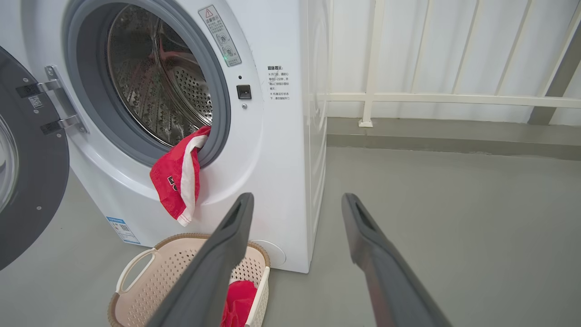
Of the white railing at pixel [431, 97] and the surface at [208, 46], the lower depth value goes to the surface at [208, 46].
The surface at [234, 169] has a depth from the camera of 45.3 centimeters.
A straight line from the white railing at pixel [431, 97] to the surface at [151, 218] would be 133.5 centimeters long.
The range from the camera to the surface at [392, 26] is 102.9 centimeters.
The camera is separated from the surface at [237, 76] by 34.8 centimeters.
